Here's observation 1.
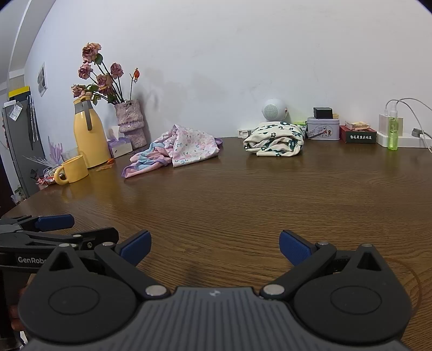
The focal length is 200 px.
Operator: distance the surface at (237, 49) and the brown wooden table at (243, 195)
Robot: 57.7 centimeters
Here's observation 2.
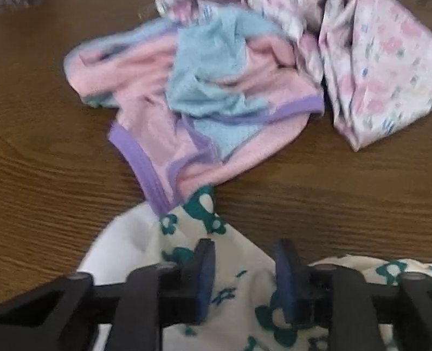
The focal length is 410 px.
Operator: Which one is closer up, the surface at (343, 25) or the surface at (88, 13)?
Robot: the surface at (343, 25)
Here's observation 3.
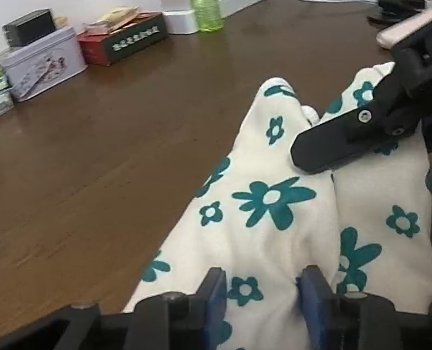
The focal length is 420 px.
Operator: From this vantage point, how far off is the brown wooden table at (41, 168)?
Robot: 34.3 centimeters
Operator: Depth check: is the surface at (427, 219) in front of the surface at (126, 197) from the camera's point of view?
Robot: yes
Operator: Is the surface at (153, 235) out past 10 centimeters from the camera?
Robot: yes
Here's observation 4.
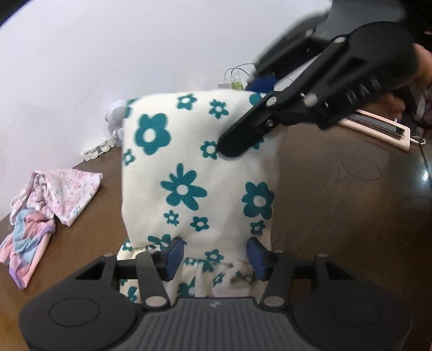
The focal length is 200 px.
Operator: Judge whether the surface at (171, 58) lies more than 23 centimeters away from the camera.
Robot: yes
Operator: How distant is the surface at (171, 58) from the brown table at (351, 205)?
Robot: 66.3 centimeters
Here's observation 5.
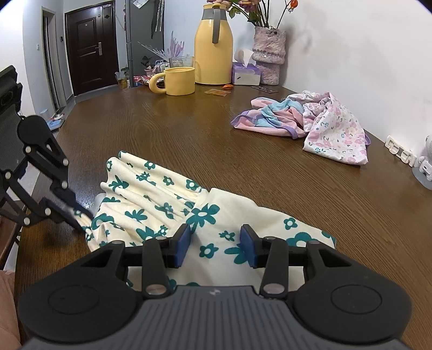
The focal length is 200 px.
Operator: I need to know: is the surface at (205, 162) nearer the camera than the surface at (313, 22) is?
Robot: yes
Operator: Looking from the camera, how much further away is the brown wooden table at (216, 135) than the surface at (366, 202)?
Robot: 12.6 centimeters
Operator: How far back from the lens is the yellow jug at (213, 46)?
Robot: 56.7 centimeters
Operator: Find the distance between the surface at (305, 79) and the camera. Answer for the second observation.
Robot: 24.4 centimeters
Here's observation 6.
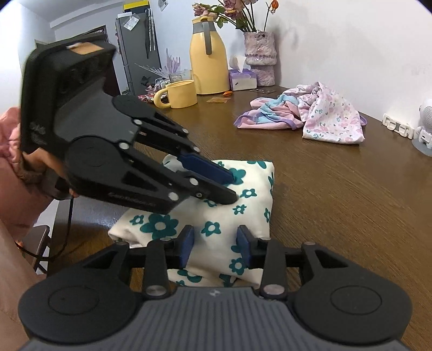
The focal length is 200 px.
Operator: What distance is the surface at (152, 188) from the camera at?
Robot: 13.5 centimeters
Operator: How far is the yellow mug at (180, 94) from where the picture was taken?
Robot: 59.3 centimeters
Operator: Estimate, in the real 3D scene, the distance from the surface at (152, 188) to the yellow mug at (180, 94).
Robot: 54.5 centimeters
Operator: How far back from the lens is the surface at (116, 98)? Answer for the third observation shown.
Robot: 42.4 centimeters
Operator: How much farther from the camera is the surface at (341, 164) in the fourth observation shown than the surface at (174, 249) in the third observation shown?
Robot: 11.6 centimeters
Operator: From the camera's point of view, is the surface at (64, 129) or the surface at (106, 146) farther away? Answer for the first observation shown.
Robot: the surface at (64, 129)
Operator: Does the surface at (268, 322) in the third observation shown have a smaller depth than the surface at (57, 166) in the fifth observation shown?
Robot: yes
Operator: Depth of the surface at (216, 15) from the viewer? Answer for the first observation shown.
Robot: 57.3 centimeters
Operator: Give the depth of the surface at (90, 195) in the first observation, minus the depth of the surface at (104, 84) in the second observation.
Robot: 20.6 centimeters
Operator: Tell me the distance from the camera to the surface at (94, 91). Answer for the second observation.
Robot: 25.2 centimeters
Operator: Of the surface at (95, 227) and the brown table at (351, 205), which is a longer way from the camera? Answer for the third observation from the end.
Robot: the surface at (95, 227)
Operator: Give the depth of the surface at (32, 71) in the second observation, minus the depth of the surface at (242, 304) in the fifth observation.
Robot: 26.1 centimeters
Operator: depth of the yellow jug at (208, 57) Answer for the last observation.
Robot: 62.6 centimeters
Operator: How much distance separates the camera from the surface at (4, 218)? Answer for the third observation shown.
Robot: 29.7 centimeters
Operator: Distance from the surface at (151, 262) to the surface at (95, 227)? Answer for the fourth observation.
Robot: 23.0 centimeters
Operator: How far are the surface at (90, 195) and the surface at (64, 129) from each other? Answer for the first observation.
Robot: 173.5 centimeters
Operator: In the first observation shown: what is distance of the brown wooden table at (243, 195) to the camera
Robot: 32.8 centimeters
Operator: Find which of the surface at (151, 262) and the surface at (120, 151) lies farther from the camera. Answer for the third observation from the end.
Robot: the surface at (120, 151)
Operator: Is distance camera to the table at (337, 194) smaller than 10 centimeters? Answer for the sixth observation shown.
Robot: no
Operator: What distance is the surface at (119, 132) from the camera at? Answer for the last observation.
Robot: 14.9 centimeters
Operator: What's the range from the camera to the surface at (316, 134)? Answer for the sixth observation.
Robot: 34.7 centimeters
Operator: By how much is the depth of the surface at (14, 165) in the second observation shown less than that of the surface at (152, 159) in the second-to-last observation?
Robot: 6.4 centimeters
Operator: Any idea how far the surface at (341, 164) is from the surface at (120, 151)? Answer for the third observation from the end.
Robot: 52.3 centimeters
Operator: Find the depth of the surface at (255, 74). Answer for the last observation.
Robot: 69.8 centimeters
